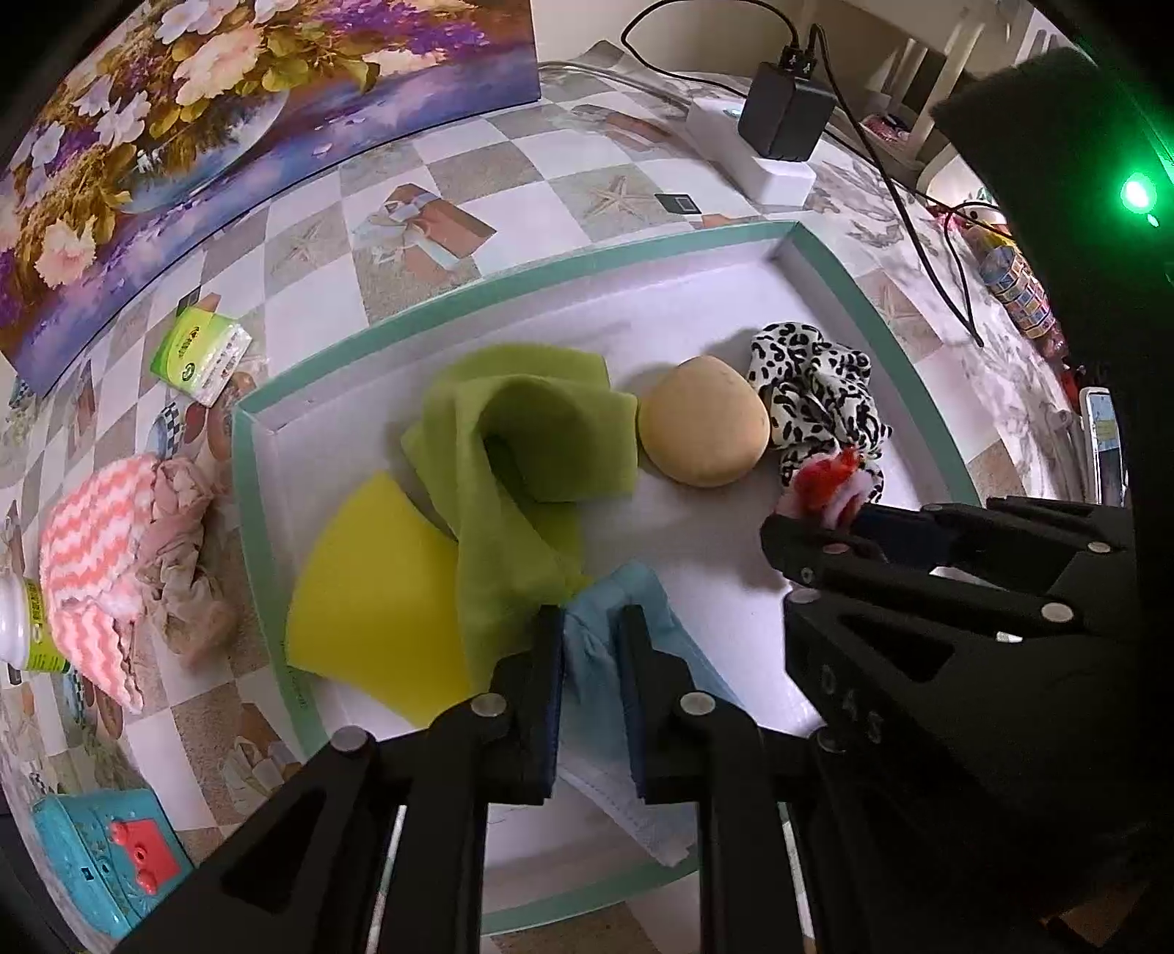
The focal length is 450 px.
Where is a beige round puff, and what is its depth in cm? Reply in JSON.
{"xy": [703, 423], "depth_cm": 15.9}
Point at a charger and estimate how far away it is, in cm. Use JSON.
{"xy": [778, 140], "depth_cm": 19.4}
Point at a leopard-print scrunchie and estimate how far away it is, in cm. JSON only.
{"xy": [815, 397], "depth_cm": 15.7}
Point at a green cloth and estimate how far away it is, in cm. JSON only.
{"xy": [529, 434], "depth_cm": 13.9}
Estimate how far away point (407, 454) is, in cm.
16.8
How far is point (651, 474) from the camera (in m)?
0.175
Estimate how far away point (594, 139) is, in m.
0.241
